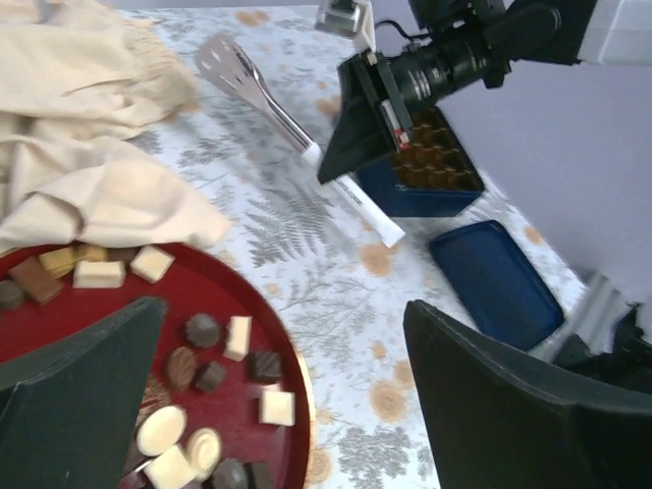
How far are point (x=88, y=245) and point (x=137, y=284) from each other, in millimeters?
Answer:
~53 mm
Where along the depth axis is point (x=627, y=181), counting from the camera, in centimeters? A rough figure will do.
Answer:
~74 cm
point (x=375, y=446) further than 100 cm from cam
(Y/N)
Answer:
N
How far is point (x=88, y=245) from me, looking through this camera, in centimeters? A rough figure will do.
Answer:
~35 cm
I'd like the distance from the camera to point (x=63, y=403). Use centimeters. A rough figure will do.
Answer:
~8 cm
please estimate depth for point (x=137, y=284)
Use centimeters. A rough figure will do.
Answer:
~37 cm
